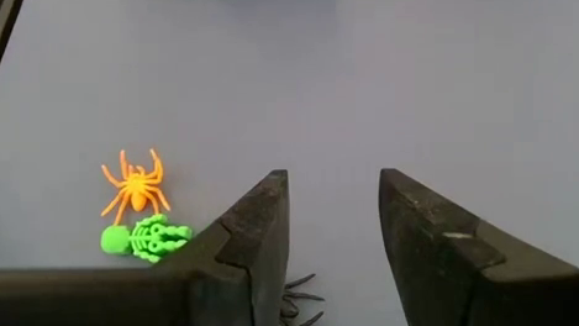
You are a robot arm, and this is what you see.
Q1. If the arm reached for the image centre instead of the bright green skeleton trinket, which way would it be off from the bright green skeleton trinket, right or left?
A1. Right.

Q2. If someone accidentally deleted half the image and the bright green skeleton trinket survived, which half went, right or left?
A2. Right.

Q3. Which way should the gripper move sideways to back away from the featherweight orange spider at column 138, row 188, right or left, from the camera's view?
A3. Right.

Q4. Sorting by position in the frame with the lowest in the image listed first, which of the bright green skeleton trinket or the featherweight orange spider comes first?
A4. The bright green skeleton trinket.

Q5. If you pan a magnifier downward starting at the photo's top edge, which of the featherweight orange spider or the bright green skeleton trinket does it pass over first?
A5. The featherweight orange spider.

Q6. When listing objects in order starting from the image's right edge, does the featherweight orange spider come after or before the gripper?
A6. After.

